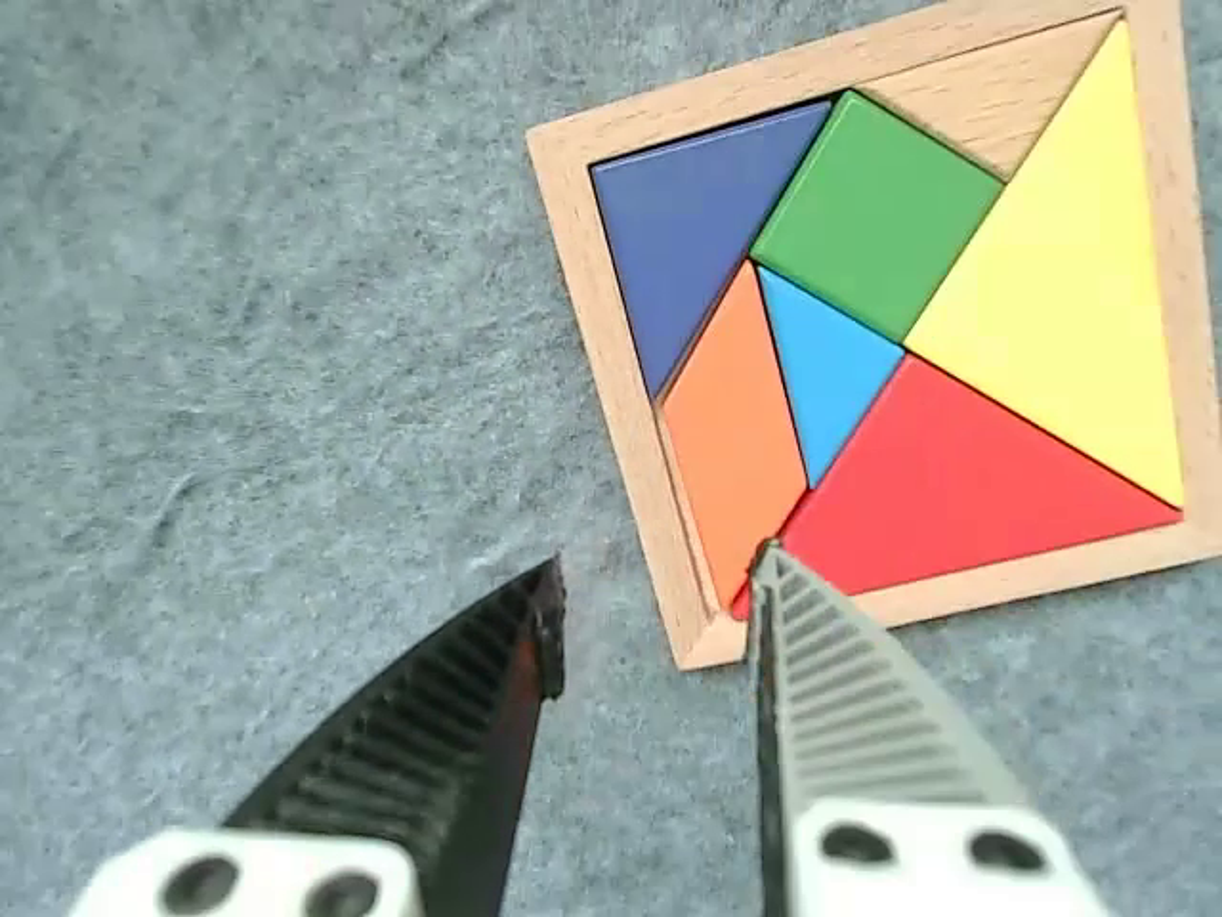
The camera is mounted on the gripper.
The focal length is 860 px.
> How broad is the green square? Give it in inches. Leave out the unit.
1.4
